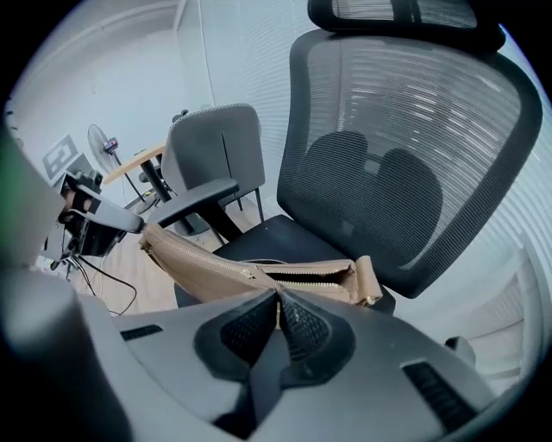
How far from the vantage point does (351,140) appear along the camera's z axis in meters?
0.203

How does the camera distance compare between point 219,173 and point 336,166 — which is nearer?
point 336,166

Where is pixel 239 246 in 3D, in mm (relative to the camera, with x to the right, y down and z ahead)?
(-118, 74, 389)

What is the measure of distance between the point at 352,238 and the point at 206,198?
361 millimetres

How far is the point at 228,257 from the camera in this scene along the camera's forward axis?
36.2cm

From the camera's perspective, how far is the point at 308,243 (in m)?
0.382

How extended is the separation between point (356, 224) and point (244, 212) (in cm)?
104.0

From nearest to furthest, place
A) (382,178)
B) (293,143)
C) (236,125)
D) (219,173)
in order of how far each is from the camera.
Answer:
(382,178), (293,143), (236,125), (219,173)

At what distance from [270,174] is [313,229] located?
0.486m

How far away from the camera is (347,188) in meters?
0.248

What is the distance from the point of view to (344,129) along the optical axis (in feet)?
0.670

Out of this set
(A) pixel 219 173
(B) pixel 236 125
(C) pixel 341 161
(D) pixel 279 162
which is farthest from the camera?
(D) pixel 279 162

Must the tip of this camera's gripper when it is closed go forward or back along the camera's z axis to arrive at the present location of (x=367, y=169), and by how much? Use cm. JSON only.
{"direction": "forward", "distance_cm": 9.5}

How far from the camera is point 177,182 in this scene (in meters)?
0.385

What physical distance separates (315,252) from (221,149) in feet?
1.492

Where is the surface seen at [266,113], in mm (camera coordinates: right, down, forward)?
(-57, -530, 524)

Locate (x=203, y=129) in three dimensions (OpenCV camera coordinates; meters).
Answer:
(-0.220, -0.278, 0.309)

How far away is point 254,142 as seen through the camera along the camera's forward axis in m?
0.469

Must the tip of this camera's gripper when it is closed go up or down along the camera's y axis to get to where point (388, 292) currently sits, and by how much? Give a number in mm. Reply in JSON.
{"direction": "down", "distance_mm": 136}

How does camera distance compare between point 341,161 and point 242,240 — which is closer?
point 341,161

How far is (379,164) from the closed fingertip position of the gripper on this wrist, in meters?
0.251

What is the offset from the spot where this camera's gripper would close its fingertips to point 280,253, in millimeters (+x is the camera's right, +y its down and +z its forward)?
(15, 35, 257)

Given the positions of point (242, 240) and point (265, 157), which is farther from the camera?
point (265, 157)

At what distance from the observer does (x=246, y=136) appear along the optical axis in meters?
0.426

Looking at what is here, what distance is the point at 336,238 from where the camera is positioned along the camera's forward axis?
0.334m

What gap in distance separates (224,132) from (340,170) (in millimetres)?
375

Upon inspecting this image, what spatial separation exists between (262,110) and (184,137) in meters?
0.437
